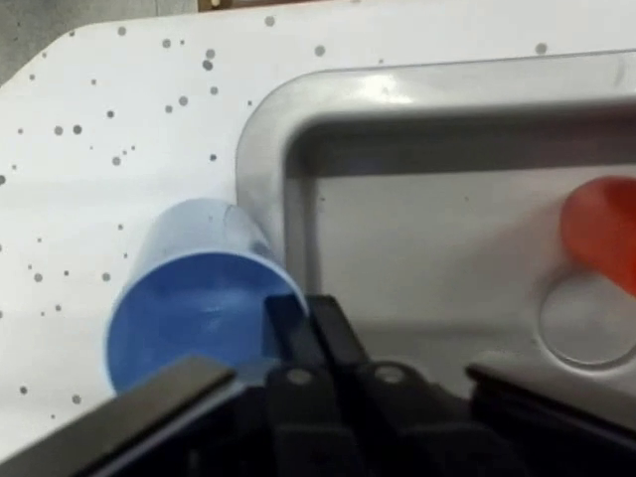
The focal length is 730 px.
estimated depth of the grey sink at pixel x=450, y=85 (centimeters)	22.7
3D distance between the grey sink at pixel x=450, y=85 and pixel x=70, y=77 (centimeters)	12.0
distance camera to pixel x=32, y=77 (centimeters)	23.3
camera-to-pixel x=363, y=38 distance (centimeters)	22.8
